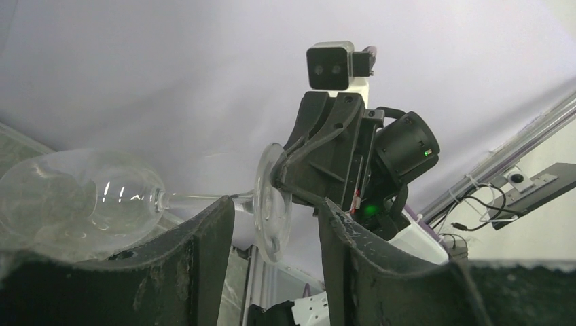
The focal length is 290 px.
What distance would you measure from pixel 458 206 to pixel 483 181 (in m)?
0.09

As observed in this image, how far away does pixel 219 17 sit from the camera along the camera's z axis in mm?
560

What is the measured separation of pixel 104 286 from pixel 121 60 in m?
0.67

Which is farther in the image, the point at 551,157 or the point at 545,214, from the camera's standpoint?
the point at 545,214

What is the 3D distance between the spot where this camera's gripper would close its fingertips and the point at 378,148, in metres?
0.20

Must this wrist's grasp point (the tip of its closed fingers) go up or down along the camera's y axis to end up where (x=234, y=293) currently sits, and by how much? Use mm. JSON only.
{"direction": "down", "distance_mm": 293}

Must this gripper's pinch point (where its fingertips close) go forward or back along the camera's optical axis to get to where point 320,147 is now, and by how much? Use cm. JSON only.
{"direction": "forward", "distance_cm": 6.7}

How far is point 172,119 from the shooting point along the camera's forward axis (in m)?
0.66

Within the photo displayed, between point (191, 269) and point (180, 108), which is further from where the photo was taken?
point (180, 108)

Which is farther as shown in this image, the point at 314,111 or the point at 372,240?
the point at 314,111

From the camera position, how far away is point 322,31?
22.65 inches

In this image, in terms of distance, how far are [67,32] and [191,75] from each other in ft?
0.81

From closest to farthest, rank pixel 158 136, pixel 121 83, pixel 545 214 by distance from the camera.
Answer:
pixel 121 83 < pixel 158 136 < pixel 545 214

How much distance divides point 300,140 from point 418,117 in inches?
6.56

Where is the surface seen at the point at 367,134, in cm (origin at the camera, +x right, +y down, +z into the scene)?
(7.1, -2.7, 26.2)

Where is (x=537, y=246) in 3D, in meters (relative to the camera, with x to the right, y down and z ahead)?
(0.945, 0.307, 1.092)

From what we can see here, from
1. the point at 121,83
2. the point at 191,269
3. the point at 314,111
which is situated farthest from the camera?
the point at 121,83

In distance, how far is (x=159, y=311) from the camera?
0.204 ft

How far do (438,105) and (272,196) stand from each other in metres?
0.61

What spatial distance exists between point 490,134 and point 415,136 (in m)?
0.52

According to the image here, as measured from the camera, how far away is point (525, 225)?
104.6cm

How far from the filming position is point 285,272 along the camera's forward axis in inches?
34.79

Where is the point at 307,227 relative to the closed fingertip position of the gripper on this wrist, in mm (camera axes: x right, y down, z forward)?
(64, 161, 684)

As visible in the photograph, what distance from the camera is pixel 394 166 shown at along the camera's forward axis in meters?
0.31

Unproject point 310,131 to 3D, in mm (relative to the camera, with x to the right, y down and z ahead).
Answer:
(18, -26, 231)

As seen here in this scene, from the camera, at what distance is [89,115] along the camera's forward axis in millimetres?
654

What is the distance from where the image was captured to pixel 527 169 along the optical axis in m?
0.72
